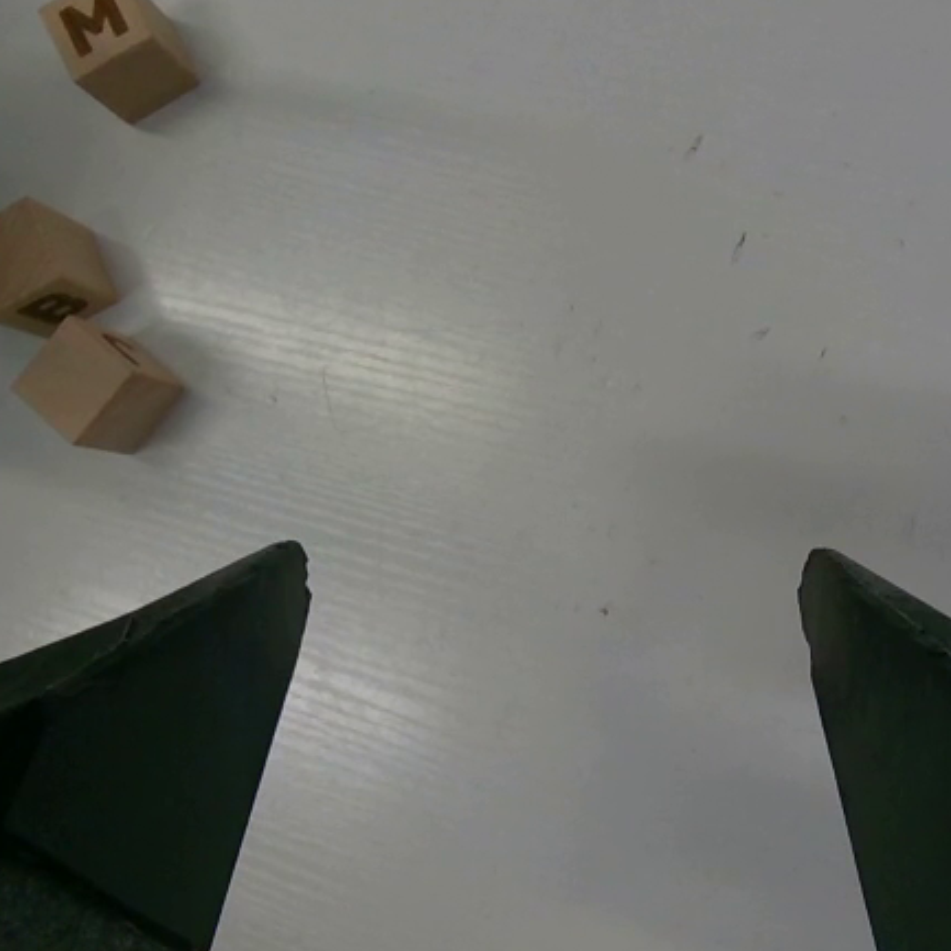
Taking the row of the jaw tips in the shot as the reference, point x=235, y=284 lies above it.
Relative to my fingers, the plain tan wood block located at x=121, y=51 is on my left.
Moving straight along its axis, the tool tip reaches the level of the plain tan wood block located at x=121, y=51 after 18.7 cm.
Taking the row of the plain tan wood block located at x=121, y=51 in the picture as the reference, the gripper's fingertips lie below it.
